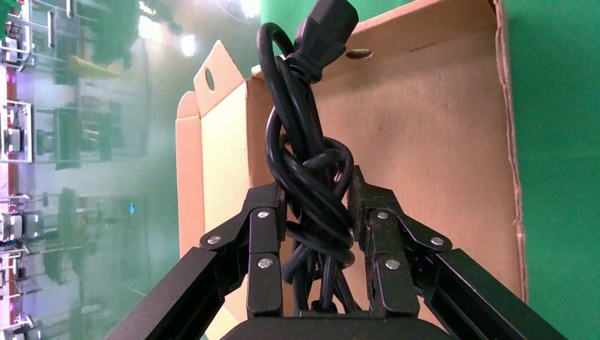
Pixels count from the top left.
Estimate the camera's range to the spot at (555, 304).
A. 17 cm B. 12 cm

A

Checking: how far is the spot at (555, 304) from the spot at (423, 215)?
A. 8 cm B. 5 cm

A

Give me the depth of the spot at (553, 175).
A. 17 cm B. 11 cm

A

What distance separates the spot at (553, 175) from the spot at (453, 207)?
A. 6 cm B. 23 cm C. 11 cm D. 46 cm

A

depth from camera for the spot at (453, 207)
A. 20 cm B. 37 cm C. 11 cm D. 67 cm

A

how far apart the spot at (429, 35) and the spot at (465, 129)
A. 6 cm B. 11 cm

A

